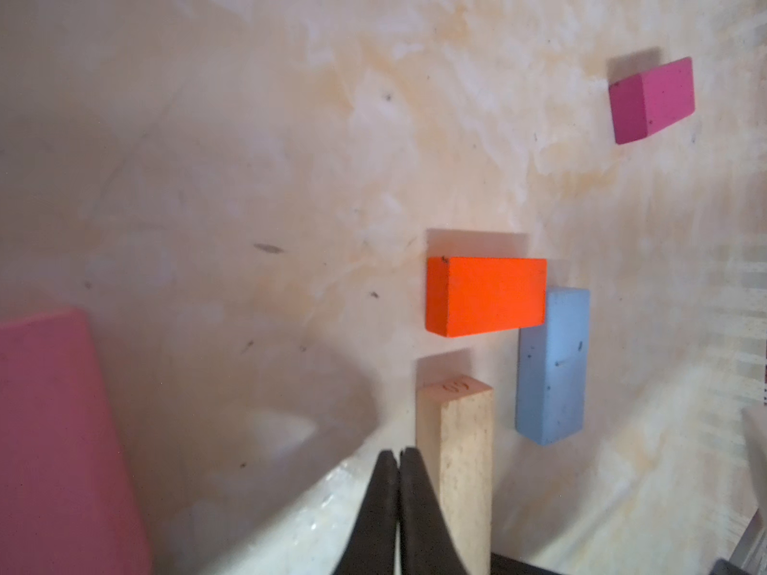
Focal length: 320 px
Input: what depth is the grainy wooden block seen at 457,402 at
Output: From the viewpoint of this photo, the grainy wooden block seen at 457,402 is 10.6 cm away.
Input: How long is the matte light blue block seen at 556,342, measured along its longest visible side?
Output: At full length, the matte light blue block seen at 556,342 measures close to 6.0 cm.
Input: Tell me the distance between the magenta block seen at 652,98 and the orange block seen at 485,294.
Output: The distance of the magenta block seen at 652,98 from the orange block seen at 485,294 is about 13.8 cm.
